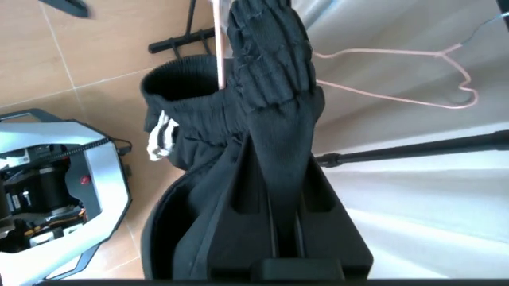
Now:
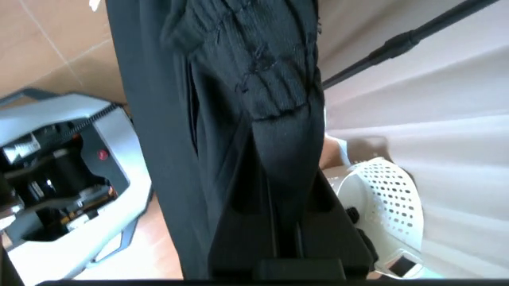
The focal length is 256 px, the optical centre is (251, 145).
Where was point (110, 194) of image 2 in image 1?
[79, 215]
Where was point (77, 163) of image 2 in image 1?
[59, 182]
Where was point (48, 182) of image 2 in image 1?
[26, 195]
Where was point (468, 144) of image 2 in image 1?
[392, 238]
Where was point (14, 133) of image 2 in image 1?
[12, 146]
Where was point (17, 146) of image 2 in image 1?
[9, 157]
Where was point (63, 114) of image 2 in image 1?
[59, 138]
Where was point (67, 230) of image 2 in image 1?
[30, 244]
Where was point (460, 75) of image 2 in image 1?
[388, 182]
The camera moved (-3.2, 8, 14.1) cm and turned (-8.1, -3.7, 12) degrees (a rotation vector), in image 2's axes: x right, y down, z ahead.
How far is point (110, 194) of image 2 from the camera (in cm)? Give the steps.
Same point in image 1: (79, 215)
Lens distortion: small
Corrected for the turn = (79, 215) rotated by (8.1, 3.7, -12) degrees = (121, 205)
Shift in x = 121 - 110 = 11 px
Pixels from centre = 121 - 251 = -130 px
Depth = (focal length * move right - pixels from centre * move ahead) / shift = (256 * (-3.2) - (-130) * 14.1) / 11 = (-819.2 - (-1833)) / 11 = 1013.8 / 11 = 92.2 cm
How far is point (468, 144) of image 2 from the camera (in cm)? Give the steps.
Same point in image 1: (392, 238)
Lens distortion: too large to triangulate
Depth: about 65.6 cm
